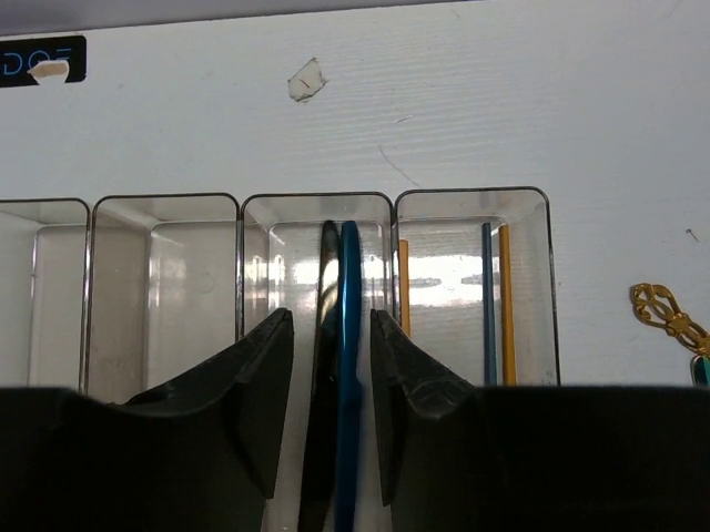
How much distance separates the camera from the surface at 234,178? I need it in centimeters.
I'd say 28.8 centimeters.

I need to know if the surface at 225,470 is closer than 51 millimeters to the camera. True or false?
false

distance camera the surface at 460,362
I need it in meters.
The camera is 0.270 meters from the surface at 460,362.

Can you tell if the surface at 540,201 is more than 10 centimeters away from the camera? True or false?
true

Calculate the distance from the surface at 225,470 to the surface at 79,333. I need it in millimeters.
That's roughly 260 millimeters.

